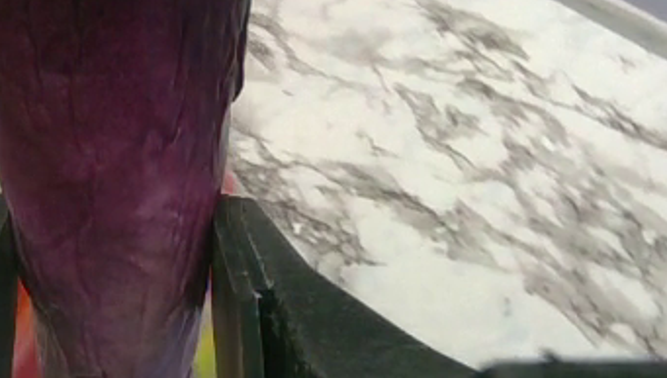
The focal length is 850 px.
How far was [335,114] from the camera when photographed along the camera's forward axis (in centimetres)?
61.4

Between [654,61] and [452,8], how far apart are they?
0.487ft

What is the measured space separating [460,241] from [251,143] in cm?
15.4

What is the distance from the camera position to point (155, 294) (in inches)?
5.26

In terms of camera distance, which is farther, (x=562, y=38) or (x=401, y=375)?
(x=562, y=38)

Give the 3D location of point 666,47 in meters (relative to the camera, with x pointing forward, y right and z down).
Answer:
(0.671, 0.238, -0.105)

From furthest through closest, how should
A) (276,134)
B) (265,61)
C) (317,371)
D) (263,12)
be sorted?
1. (263,12)
2. (265,61)
3. (276,134)
4. (317,371)

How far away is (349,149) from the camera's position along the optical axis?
59.0 cm

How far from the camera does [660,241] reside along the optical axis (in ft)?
1.786

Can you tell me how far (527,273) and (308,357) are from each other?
1.509 ft

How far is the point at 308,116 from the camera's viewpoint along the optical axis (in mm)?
611

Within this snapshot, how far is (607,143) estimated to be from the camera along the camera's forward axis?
23.58 inches

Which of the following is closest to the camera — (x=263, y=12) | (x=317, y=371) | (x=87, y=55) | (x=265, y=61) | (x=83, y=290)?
(x=317, y=371)

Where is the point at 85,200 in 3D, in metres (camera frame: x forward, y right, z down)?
(0.119, -0.036, 0.002)

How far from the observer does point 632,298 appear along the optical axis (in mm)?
516

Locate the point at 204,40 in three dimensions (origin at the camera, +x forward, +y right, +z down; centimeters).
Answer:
(11.3, -1.7, -2.0)

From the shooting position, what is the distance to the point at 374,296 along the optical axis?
20.08 inches

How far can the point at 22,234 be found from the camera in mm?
125

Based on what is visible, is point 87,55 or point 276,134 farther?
point 276,134

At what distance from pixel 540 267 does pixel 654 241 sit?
70mm

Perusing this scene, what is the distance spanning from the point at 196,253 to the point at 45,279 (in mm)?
24

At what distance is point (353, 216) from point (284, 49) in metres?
0.174

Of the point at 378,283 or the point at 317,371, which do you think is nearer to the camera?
the point at 317,371
